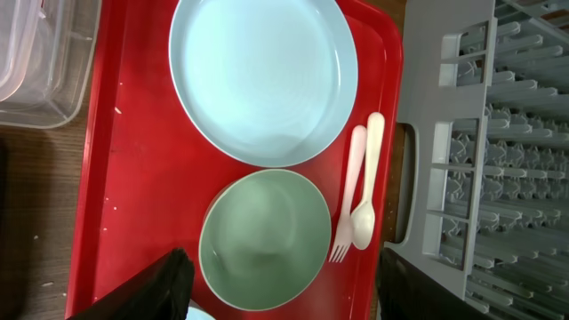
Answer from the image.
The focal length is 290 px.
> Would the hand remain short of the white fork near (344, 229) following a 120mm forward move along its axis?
yes
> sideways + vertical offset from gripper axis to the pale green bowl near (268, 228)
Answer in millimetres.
left: 16mm, then down: 111mm
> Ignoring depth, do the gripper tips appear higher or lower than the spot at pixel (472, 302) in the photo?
higher
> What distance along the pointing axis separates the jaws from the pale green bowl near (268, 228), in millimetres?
154mm
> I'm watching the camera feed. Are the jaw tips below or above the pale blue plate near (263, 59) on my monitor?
below
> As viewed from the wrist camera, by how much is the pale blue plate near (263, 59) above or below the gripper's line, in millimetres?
up: 39mm
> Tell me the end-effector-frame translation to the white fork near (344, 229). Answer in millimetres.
right: 66mm, then down: 138mm, then forward: 184mm
